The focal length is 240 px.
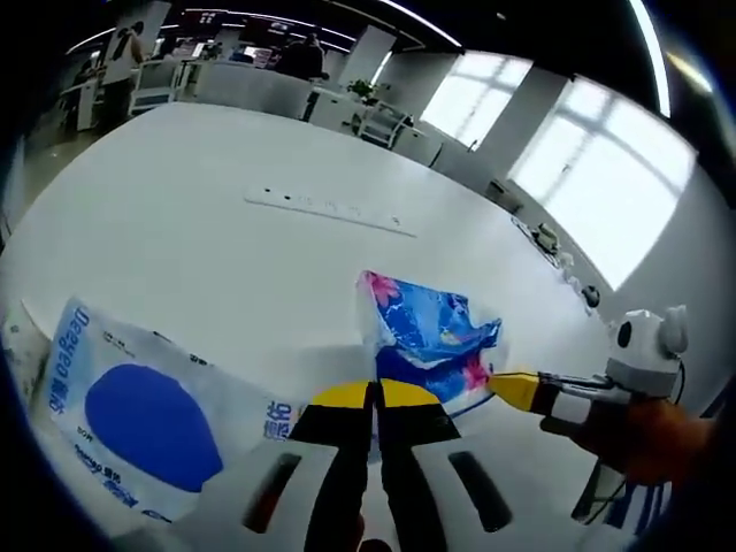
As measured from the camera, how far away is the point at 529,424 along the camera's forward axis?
0.746 feet

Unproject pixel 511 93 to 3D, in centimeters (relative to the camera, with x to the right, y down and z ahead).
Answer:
(179.8, -237.7, 215.5)

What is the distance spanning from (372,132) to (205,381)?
327.2 centimetres

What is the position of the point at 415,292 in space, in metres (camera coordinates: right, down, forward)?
(0.029, 0.013, 0.168)

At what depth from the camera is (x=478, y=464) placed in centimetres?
4.8

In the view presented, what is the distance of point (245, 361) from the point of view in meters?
0.157

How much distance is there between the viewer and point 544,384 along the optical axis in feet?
0.448

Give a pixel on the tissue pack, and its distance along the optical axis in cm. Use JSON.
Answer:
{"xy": [428, 335], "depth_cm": 15.1}

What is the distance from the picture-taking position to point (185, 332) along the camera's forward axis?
0.467ft

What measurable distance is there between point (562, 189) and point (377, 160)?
2.177m

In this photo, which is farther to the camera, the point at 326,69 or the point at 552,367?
the point at 326,69

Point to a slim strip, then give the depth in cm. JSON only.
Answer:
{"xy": [328, 211], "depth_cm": 35.5}

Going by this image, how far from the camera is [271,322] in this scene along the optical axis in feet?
0.629

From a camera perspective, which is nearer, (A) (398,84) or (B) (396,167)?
(B) (396,167)

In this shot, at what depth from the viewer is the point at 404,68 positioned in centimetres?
419.7

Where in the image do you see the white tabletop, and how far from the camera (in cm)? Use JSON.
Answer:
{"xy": [207, 219], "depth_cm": 23.0}

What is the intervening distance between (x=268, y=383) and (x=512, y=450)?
0.884ft

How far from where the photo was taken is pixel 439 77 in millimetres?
3281

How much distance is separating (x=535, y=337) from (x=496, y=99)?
3.485 metres
